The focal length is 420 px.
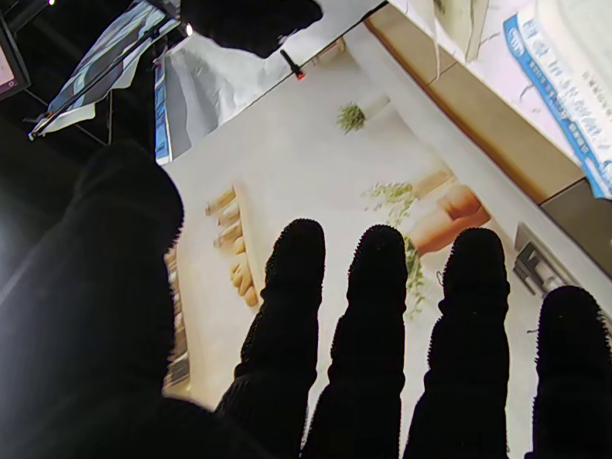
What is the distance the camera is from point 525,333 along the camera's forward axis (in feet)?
1.719

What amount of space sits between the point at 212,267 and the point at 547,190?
709 millimetres

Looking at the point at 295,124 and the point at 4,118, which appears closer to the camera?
the point at 295,124

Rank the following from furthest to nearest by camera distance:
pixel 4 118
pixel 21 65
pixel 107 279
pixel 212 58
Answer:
pixel 4 118
pixel 212 58
pixel 21 65
pixel 107 279

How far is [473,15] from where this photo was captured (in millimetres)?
423

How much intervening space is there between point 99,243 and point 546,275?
59.8 cm

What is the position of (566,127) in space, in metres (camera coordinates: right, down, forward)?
(0.254, -0.100, 0.381)

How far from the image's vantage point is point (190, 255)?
1061 millimetres

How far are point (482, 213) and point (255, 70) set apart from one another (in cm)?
192.8

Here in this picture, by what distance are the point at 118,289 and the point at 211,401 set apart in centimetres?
80.5

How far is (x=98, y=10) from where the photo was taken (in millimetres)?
5397

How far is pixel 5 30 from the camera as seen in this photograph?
877mm

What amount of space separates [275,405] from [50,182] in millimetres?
4517

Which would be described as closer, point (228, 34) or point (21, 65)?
point (228, 34)

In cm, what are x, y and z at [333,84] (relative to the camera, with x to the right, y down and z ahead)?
(7.4, -37.0, 108.1)

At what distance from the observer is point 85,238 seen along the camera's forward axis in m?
0.069

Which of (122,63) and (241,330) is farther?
(122,63)

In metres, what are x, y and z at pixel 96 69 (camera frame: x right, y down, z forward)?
(-0.811, -0.628, 1.770)

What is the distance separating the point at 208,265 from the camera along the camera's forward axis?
3.285 ft

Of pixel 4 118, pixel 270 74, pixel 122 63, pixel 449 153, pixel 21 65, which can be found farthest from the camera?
pixel 4 118

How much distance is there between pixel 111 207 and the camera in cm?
7.3

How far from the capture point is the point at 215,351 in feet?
2.800

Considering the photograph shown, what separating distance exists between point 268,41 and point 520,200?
50.8cm
